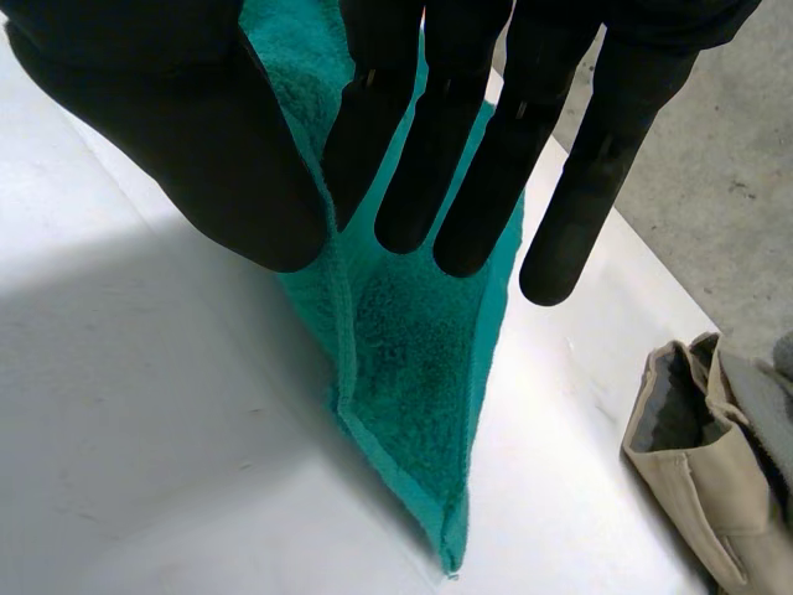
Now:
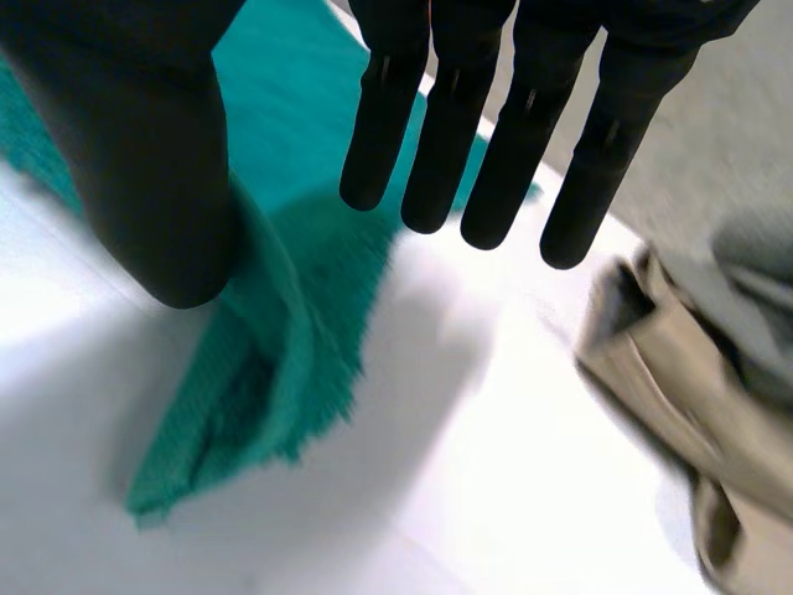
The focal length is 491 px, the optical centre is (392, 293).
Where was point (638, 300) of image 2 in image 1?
[688, 388]
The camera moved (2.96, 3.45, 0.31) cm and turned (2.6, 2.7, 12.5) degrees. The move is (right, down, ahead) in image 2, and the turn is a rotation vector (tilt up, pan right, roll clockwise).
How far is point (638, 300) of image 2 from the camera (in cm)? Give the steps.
Same point in image 1: (688, 388)
Lens distortion: small
With the camera's turn undone = (688, 388) rotated by (-2.6, -2.7, -12.5) degrees = (675, 345)
Parallax in y = 345 - 300 = 45 px
Pixels from centre = 345 - 293 = 52 px
Depth = (focal length * move down - pixels from centre * move ahead) / parallax = (491 * 3.45 - 52 * 0.31) / 45 = (1693.95 - 16.12) / 45 = 1677.83 / 45 = 37.3 cm
